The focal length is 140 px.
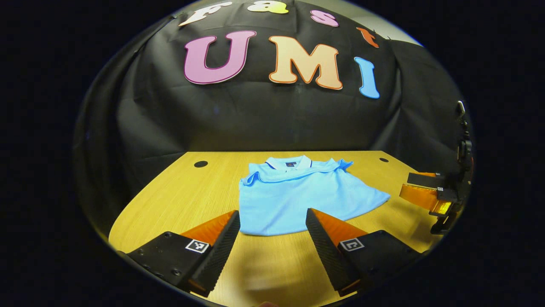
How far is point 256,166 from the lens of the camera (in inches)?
16.86

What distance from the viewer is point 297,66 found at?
42.4 cm

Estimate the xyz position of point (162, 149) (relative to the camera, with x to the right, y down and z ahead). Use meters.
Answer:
(-0.525, -0.036, 0.502)

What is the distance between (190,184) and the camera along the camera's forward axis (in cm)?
31.8

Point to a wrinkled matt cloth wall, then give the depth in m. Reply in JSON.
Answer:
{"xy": [264, 115], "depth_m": 0.517}

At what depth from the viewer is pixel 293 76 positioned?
44.5 cm

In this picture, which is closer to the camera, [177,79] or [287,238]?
[287,238]

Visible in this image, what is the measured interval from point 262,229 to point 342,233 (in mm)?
154

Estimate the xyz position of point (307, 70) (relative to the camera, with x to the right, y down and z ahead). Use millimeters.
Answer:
(145, -391, 436)

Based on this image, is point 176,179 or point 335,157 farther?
point 335,157

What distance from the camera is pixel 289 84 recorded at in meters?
0.462

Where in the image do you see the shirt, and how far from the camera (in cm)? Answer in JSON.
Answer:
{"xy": [294, 196], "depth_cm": 28.7}

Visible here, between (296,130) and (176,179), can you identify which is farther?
(296,130)

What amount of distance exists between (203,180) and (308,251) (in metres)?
0.325

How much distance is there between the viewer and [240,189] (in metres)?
0.314

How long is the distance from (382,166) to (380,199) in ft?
0.868

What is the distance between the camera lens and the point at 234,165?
450 millimetres

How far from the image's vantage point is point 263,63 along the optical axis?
0.410m

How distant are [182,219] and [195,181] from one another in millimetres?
158
